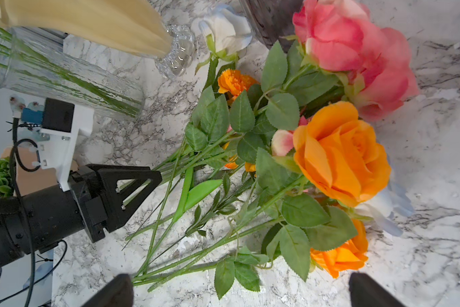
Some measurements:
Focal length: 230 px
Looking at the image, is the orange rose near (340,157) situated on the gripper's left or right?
Right
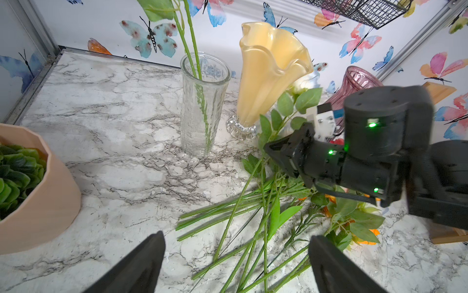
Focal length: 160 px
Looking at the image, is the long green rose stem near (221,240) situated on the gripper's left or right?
Left
